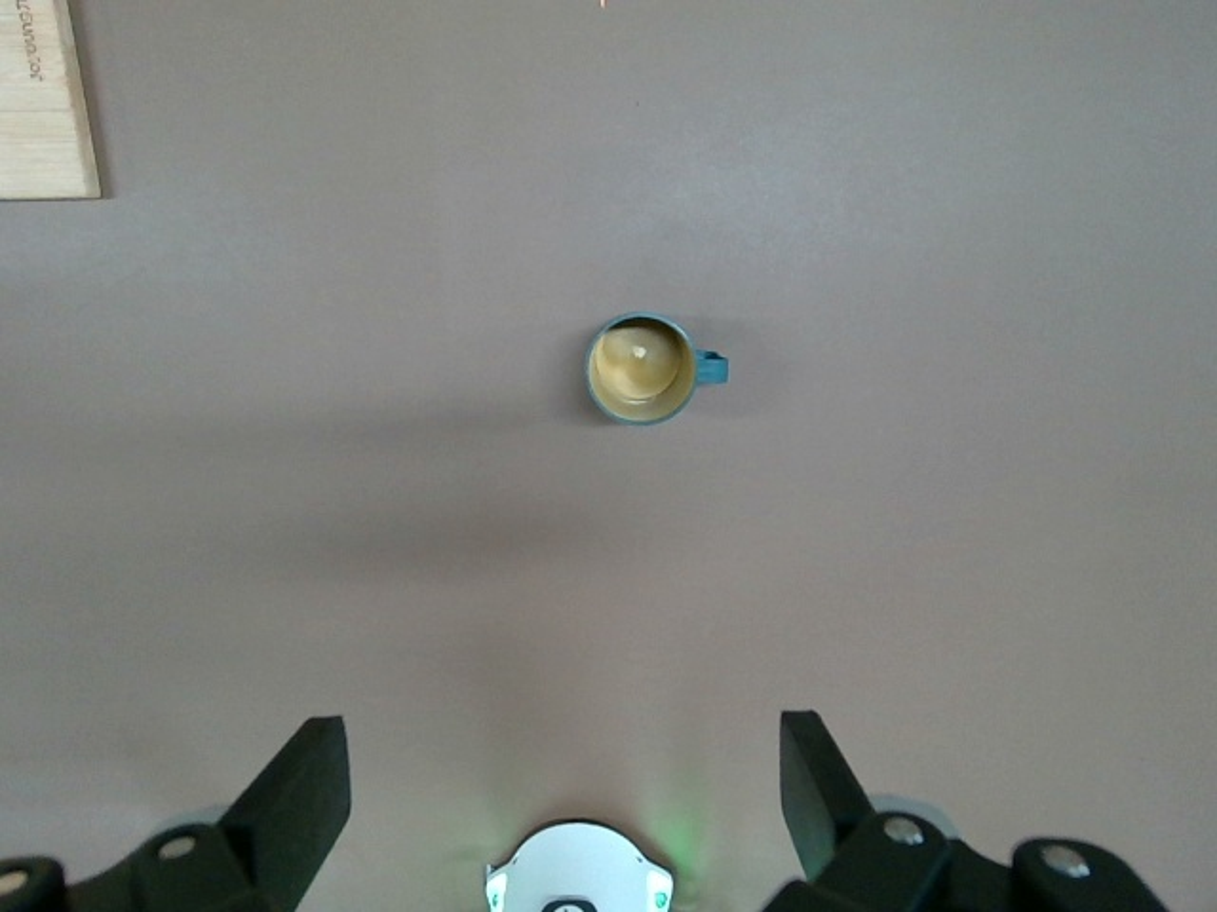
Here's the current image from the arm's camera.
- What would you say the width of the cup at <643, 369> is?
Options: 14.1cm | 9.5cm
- 9.5cm
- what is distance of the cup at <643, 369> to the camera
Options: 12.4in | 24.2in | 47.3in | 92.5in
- 24.2in
